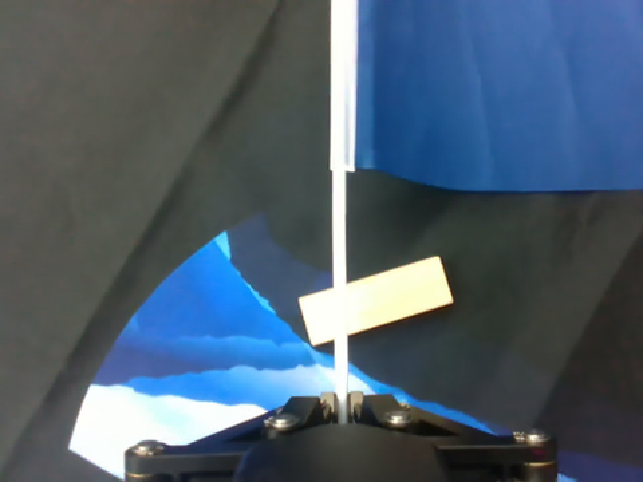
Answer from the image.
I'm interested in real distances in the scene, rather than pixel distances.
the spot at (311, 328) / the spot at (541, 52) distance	191 millimetres
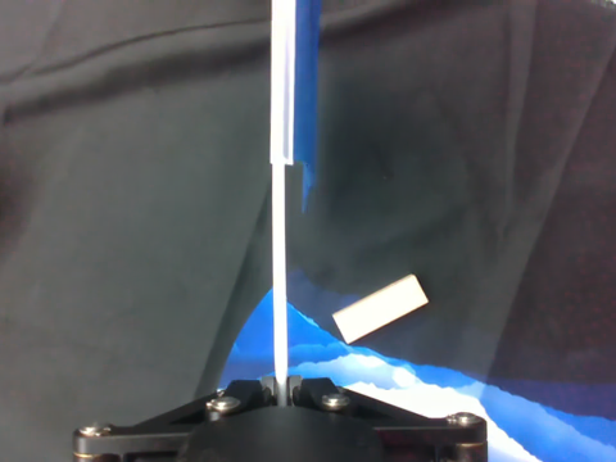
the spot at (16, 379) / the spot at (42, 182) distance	161 millimetres
